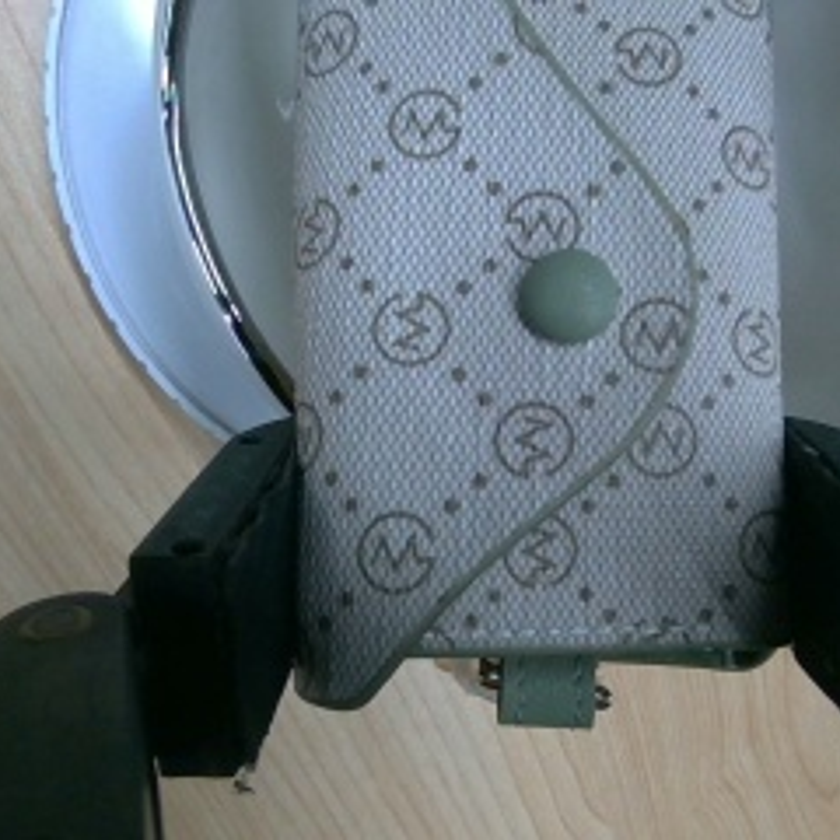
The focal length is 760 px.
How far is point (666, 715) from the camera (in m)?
0.25
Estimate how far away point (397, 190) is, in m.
0.08
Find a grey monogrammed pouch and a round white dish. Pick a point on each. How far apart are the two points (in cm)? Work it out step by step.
Grey monogrammed pouch: at (533, 334), depth ≈ 8.4 cm
Round white dish: at (113, 264), depth ≈ 15.2 cm
Offset in the image plane ≈ 8.2 cm
Depth offset = 15.2 - 8.4 = 6.8 cm
Distance = √(offset in the image plane² + depth offset²) = √(8.2² + 6.8²) = 10.7 cm
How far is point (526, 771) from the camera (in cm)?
23.3
